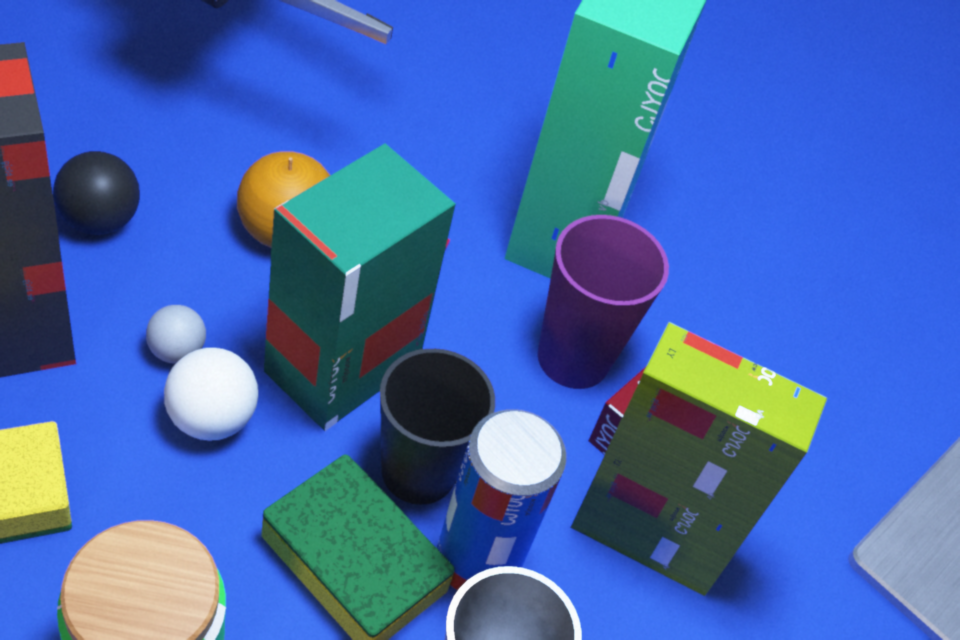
Between the can @ x=501, y=493 and the box @ x=600, y=118, the one closer to the camera is the can.
The straight-line distance between the spot at pixel x=586, y=483 and the spot at pixel x=703, y=522 is 109 mm.
The z-distance from the camera to the cup @ x=590, y=320 is 807 mm.
